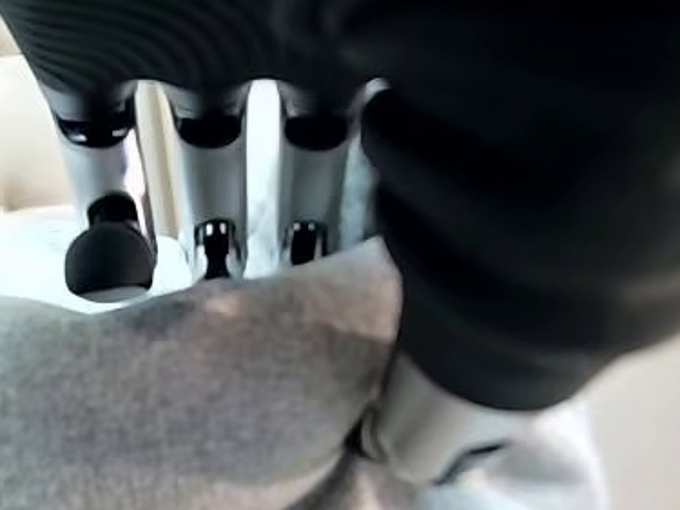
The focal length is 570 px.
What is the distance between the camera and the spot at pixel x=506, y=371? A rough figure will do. Estimated at 7 cm.
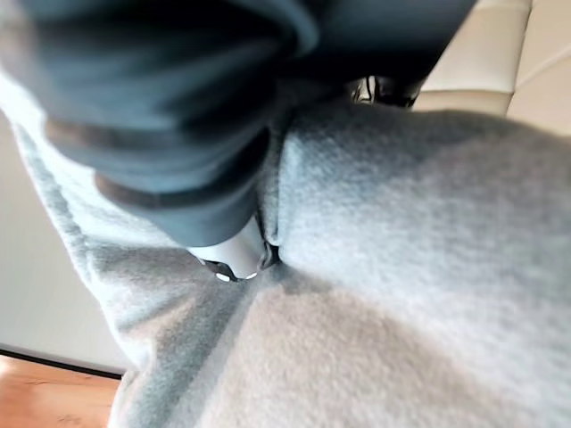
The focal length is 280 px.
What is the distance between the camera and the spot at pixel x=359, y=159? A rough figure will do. Estimated at 7 cm.
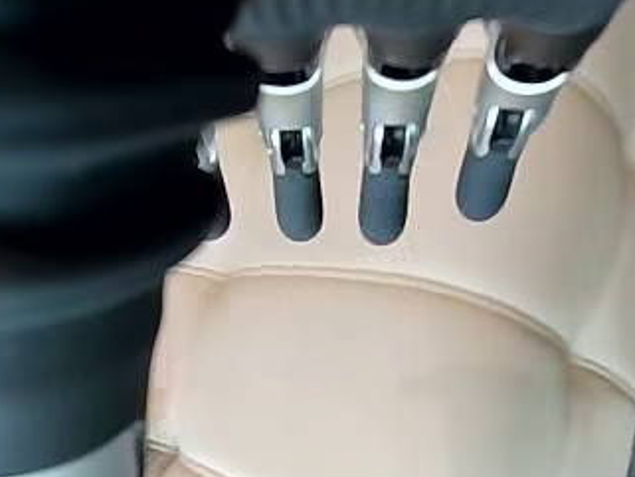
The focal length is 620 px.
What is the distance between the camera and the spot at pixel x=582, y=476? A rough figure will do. Estimated at 49 cm.
